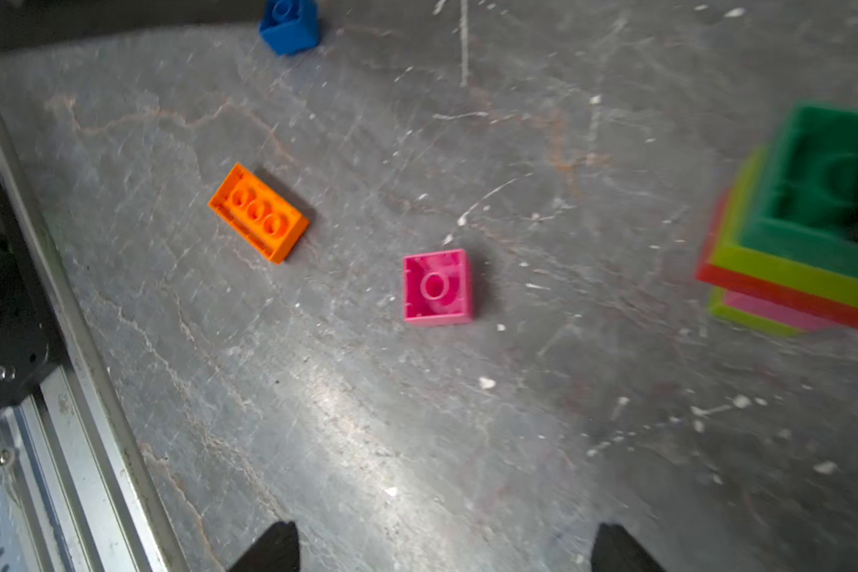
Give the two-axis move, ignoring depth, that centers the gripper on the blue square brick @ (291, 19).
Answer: 106 millimeters to the left and 119 millimeters up.
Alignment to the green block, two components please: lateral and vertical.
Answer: 94 millimeters to the right and 52 millimeters up.
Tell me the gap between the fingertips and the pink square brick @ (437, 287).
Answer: 131 millimeters.
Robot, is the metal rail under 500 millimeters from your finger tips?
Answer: Yes.
